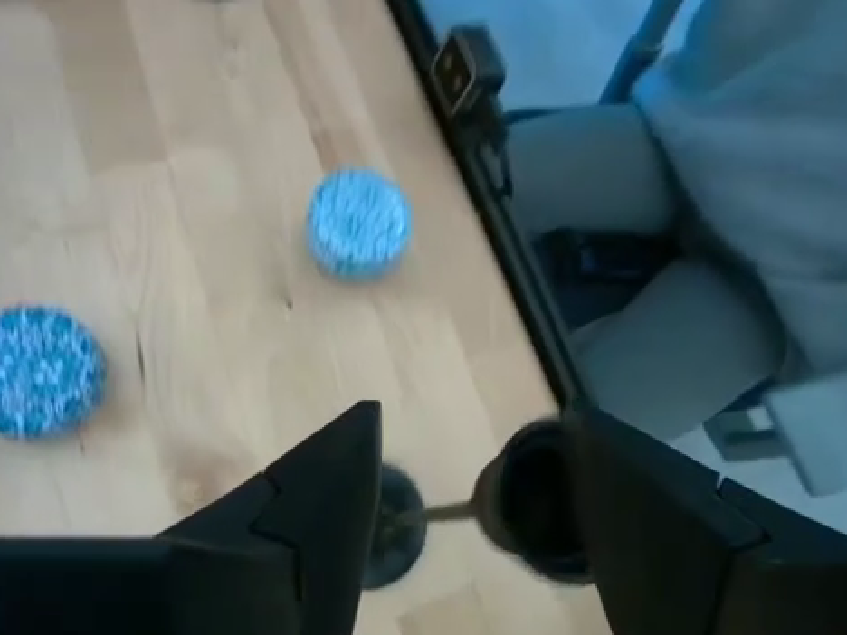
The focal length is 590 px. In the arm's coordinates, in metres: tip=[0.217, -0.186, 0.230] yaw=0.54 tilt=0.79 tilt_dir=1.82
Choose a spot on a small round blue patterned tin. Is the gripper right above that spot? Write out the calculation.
Small round blue patterned tin: at (26, 364)
Spot straight below the gripper: (317, 523)
Error right in the image: about -0.148 m
Error up in the image: about 0.066 m
Image right, in the arm's axes = (cos(yaw), sin(yaw)) = (cos(0.54), sin(0.54)) = (0.858, 0.514)
Image up, in the arm's axes = (-sin(yaw), cos(yaw)) = (-0.514, 0.858)
Move = error right * image right + error up * image up = -0.148 * (0.858, 0.514) + 0.066 * (-0.514, 0.858) = (-0.161, -0.019) m
Target = tip + move = (0.217, -0.186) + (-0.161, -0.019) = (0.056, -0.205) m
Distance to move = sqrt((-0.161)^2 + (-0.019)^2) = 0.162 m
Lined up (within 0.02 m)? 0.162 >= 0.02, so no
